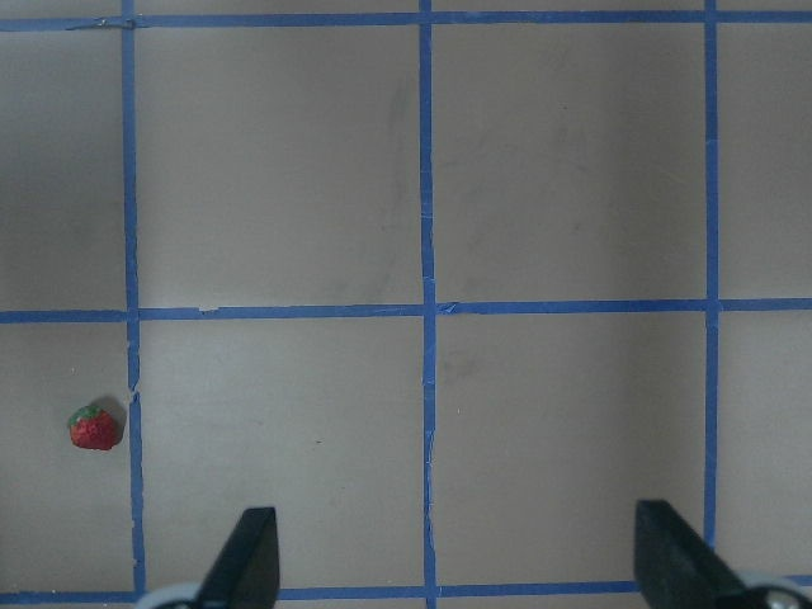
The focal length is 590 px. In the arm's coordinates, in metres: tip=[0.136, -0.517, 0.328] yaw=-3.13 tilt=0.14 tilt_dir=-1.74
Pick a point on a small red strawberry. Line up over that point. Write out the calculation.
Small red strawberry: pixel (94, 430)
Going straight down, the gripper lands at: (417, 387)
Error right in the image ≈ -0.257 m
Error up in the image ≈ -0.026 m
Image right, in the arm's axes = (cos(yaw), sin(yaw)) = (cos(-3.13), sin(-3.13)) = (-1.000, -0.012)
Image up, in the arm's axes = (-sin(yaw), cos(yaw)) = (0.012, -1.000)
Move = error right × image right + error up × image up = -0.257 × (-1.000, -0.012) + (-0.026) × (0.012, -1.000) = (0.257, 0.029) m
New position = tip + move = (0.136, -0.517) + (0.257, 0.029) = (0.393, -0.488) m
Length of the move = √(0.257² + 0.029²) = 0.259 m
Lined up already (within 0.02 m)? 0.259 ≥ 0.02, so no
